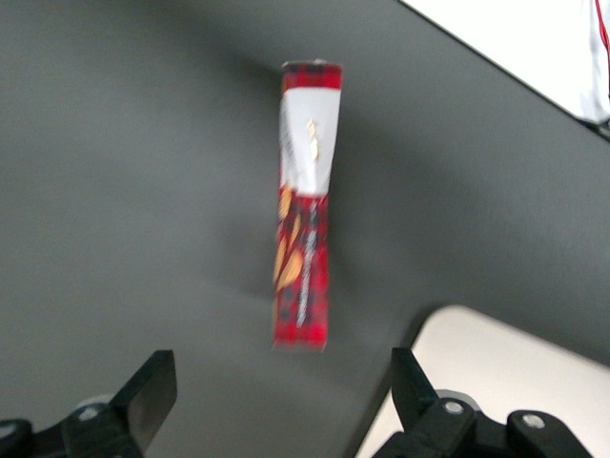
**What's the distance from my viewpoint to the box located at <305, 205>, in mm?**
Roughly 281 mm from the viewpoint.

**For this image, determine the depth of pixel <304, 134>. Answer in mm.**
273 mm, roughly.

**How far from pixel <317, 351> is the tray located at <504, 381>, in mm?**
About 224 mm apart.

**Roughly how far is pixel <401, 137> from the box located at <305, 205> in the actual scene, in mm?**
That's roughly 157 mm.

